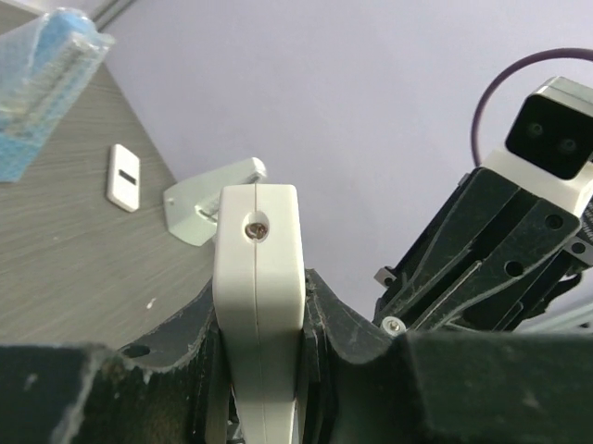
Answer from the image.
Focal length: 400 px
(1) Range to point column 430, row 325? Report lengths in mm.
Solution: Its depth is about 187mm.
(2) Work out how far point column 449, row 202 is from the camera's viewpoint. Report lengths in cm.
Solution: I'd say 24.2cm.
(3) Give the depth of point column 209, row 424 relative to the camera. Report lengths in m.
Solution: Estimated at 0.080m.
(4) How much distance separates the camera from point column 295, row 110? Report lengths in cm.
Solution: Its depth is about 81.8cm.
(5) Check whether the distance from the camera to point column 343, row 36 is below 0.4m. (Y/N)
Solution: N
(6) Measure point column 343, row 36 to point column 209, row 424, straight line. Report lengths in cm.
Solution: Somewhere around 81.1cm.
